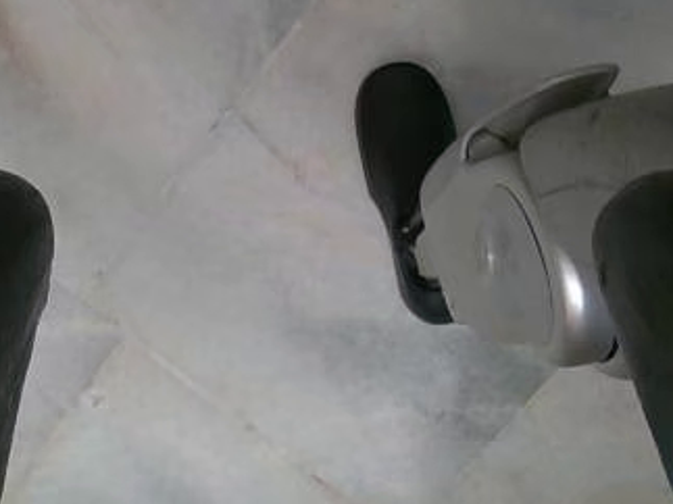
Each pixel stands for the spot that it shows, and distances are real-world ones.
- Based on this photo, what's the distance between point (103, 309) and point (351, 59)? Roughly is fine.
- 26 cm.
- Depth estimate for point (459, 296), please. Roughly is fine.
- 35 cm.
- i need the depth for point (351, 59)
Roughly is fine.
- 59 cm.
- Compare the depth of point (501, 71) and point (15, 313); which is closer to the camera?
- Point (15, 313).
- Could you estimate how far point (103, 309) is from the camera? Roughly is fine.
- 63 cm.
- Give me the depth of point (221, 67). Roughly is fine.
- 59 cm.
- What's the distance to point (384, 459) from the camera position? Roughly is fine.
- 66 cm.
